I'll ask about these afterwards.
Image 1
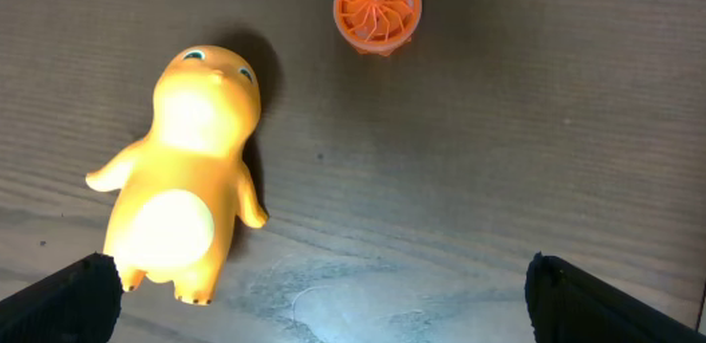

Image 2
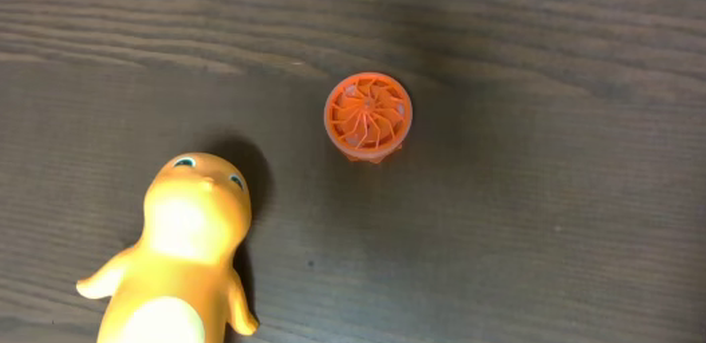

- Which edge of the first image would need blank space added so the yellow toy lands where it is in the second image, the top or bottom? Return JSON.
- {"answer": "top"}
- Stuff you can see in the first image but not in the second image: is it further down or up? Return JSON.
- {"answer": "down"}
